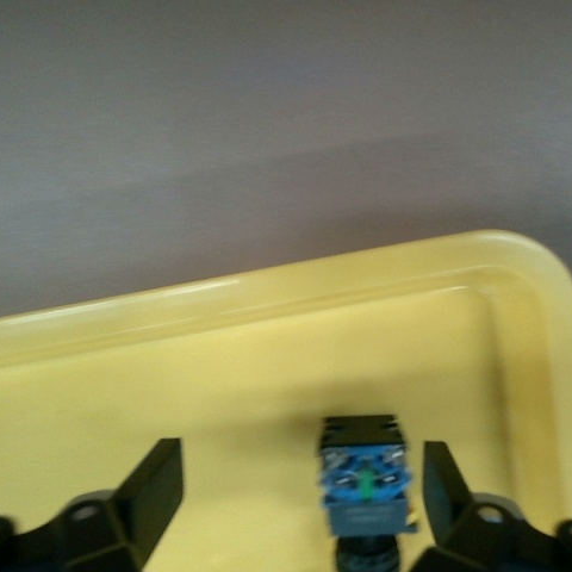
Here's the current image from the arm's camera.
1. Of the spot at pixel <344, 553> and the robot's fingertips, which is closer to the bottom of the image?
The spot at pixel <344, 553>
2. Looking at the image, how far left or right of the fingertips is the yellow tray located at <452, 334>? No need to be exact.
Right by 6 centimetres
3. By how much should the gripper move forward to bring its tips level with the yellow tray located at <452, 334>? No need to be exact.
5 centimetres
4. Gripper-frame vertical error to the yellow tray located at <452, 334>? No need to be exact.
Up by 3 centimetres
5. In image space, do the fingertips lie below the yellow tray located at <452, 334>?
Yes
